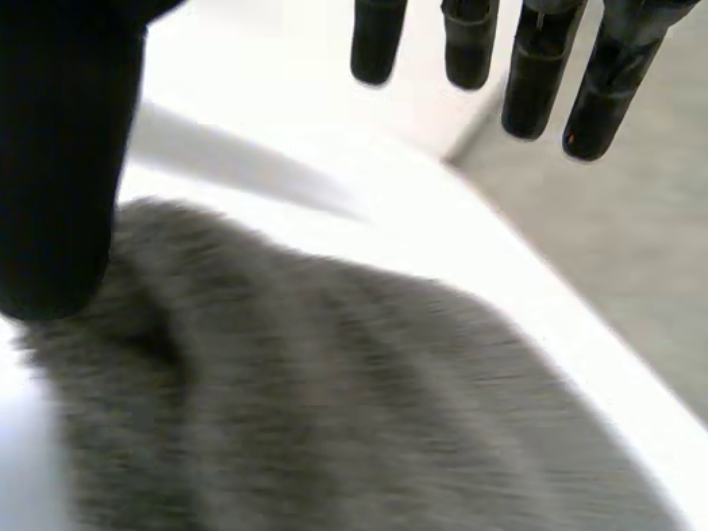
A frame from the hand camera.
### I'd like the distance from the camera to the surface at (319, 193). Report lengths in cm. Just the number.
43.2

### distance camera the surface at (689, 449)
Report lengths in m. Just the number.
0.477

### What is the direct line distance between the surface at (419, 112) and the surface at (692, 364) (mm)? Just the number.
498

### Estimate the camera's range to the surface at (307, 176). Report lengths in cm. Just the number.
45.1

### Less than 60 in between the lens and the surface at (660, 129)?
yep

